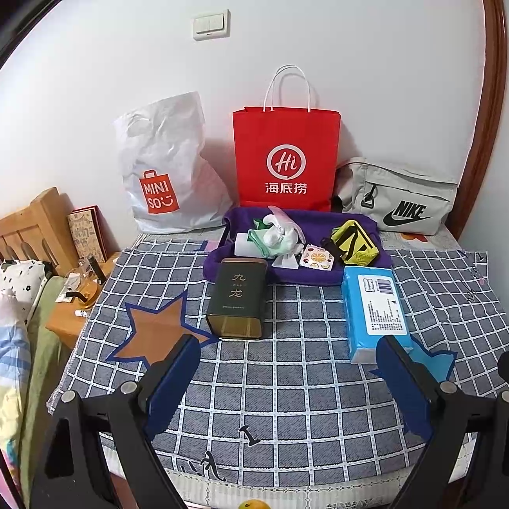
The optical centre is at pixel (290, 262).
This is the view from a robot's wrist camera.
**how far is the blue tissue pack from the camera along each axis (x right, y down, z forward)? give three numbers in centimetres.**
(13.2, 5.6, 33.9)

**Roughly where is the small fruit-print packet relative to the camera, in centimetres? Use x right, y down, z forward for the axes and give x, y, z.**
(5.8, -2.9, 48.2)

